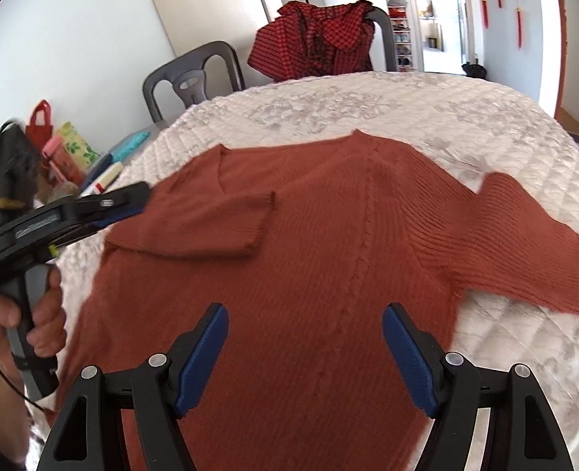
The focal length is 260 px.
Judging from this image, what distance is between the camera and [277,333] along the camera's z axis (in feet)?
0.449

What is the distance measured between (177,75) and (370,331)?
2.966ft

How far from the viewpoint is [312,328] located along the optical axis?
0.438ft

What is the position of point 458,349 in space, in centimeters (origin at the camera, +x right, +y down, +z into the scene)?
(9.0, 6.1, 10.7)

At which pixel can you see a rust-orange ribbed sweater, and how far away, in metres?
(326, 253), 0.165 metres

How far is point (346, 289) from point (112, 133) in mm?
970

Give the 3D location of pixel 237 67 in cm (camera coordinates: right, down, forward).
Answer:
(-16.4, -50.9, 65.6)

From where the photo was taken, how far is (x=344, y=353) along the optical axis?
11.9 centimetres

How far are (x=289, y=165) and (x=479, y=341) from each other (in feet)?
0.727

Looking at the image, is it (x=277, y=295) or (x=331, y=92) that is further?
(x=331, y=92)

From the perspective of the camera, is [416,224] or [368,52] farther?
[368,52]

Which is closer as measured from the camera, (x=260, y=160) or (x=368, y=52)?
(x=260, y=160)

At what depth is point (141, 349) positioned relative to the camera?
0.480 feet

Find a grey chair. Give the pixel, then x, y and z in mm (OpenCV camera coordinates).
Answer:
(192, 81), at (-329, -513, 710)

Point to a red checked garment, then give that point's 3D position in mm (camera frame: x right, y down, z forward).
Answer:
(318, 43), at (75, -555, 595)

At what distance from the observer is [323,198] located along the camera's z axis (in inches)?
7.89

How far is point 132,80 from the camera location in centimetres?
73.4

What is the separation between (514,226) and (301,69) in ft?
2.435

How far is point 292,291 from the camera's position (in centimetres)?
15.3

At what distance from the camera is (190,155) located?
1.201ft

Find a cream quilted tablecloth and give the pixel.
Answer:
(515, 127)
